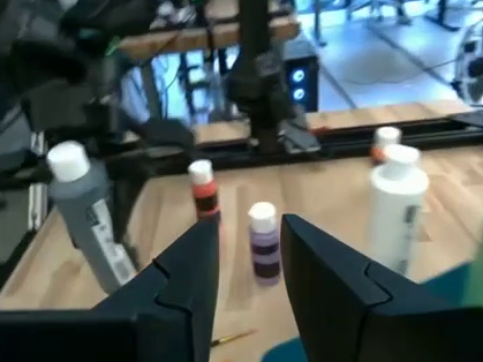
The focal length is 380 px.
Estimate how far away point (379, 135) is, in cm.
49.0
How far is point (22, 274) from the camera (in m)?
0.49
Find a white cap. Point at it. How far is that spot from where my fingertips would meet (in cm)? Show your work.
Where the fingertips would meet: pixel (258, 233), depth ≈ 10.9 cm
White cap: pixel (68, 160), depth ≈ 30.7 cm
Ahead = object depth - fingertip depth = 30.7 - 10.9 = 19.8 cm
Right of the fingertips ≈ -13.6 cm
Down from the fingertips ≈ -2.5 cm
Straight-line distance = sqrt(ahead^2 + right^2 + down^2) = sqrt(19.8^2 + (-13.6)^2 + (-2.5)^2) = 24.2 cm
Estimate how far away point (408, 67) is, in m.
3.07
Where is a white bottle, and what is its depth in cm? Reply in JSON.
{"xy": [399, 179], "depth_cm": 33.3}
